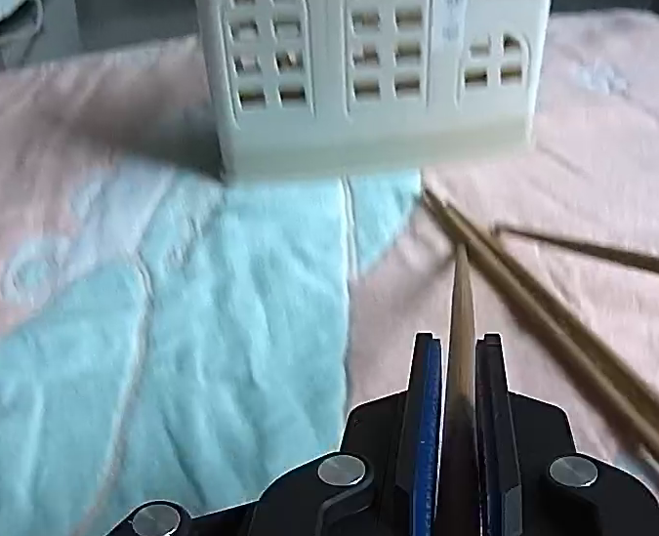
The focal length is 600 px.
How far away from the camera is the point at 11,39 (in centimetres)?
62.8

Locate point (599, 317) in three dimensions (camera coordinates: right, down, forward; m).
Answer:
(0.119, 0.024, 0.248)

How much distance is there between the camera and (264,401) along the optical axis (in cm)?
23.5

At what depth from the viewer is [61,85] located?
18.75 inches

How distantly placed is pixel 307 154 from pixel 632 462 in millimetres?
231

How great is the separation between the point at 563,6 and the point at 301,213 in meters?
0.474

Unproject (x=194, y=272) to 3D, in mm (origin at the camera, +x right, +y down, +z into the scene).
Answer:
(-67, 3, 293)

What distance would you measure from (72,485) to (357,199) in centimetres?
20.7

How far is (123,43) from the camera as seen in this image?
570 millimetres

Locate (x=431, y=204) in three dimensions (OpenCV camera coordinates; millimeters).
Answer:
(54, -34, 318)

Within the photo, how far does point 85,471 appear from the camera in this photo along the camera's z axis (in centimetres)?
21.5

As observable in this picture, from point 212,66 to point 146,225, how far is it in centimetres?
9.3

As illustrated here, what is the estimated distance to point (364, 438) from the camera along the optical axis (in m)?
0.095

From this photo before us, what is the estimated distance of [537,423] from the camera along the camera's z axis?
92mm

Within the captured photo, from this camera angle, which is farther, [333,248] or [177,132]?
[177,132]

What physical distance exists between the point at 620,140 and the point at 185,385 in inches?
11.87

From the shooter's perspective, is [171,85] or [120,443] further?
[171,85]

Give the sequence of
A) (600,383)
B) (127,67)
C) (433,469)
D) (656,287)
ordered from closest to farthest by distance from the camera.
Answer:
1. (433,469)
2. (600,383)
3. (656,287)
4. (127,67)

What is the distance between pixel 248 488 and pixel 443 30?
23.6 cm

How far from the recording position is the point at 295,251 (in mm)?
299

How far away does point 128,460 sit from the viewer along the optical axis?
21.9 cm

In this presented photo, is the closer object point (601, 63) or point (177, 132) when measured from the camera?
point (177, 132)

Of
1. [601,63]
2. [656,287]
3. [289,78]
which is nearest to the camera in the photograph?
[656,287]
